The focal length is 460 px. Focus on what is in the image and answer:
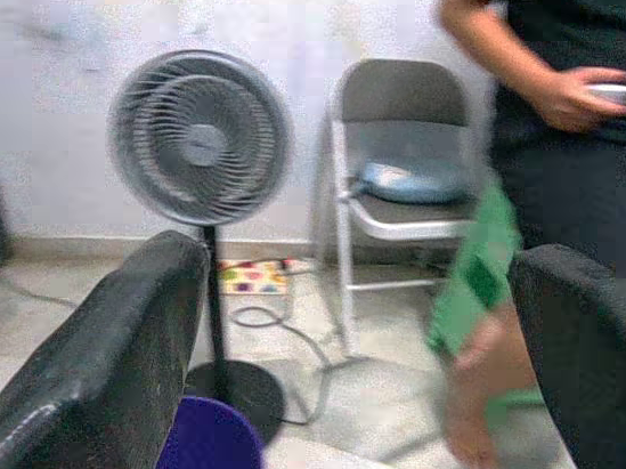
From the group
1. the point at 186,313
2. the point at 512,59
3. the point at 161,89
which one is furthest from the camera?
the point at 512,59

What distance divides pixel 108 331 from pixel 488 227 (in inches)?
39.94

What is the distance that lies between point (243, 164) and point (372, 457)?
26.29 inches

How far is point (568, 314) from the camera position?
0.255 feet

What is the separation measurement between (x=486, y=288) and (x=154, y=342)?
39.58 inches

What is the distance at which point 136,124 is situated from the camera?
2.163ft

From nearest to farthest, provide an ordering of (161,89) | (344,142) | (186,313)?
(186,313)
(161,89)
(344,142)

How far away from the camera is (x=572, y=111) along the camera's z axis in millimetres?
723

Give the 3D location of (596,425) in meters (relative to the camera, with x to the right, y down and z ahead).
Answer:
(0.045, 0.030, 0.071)

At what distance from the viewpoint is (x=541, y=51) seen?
31.50 inches

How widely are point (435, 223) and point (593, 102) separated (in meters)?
0.43

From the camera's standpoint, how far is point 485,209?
1.00 metres

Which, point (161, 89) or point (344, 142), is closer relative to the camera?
point (161, 89)

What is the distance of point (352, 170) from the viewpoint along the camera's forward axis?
1274 millimetres

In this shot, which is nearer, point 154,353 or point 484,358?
point 154,353

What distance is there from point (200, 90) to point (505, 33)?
535 mm

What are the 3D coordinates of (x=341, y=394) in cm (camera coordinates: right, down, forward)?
(6.8, 37.8, 109.4)

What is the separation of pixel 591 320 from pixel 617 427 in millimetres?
16

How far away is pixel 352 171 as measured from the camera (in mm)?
1270

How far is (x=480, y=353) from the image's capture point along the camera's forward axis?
827mm

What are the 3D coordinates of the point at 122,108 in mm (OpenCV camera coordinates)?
(-263, -173, 650)

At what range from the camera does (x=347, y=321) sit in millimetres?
1226
